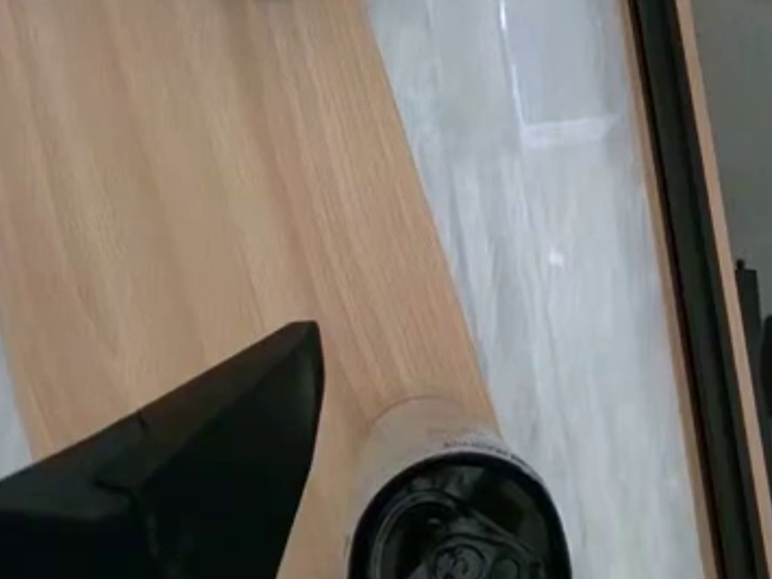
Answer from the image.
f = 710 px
Query: where's the black-topped can located at <455, 549> from the tool tip, lateral vertical and depth
Use centimetres. Reply in plain English.
Result: Looks like 1.4cm to the left, 6.8cm down and 3.3cm forward.
